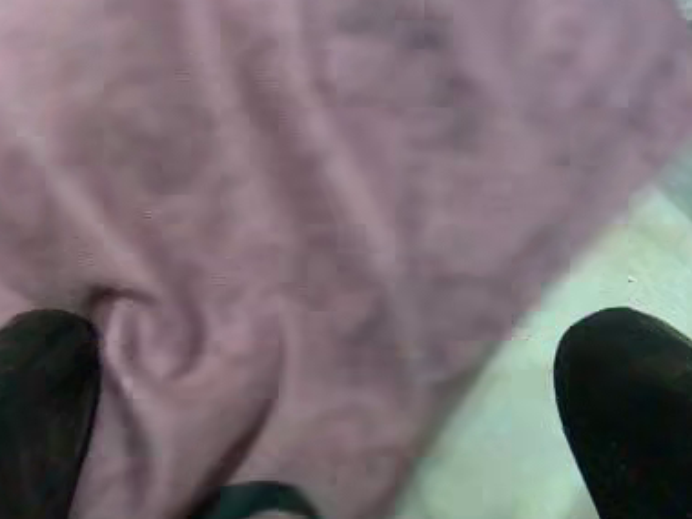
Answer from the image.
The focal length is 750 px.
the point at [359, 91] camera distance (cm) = 11.5
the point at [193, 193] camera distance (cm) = 10.4
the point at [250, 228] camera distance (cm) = 10.7
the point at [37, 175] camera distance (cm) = 9.4
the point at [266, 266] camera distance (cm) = 10.8
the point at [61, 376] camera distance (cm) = 7.5
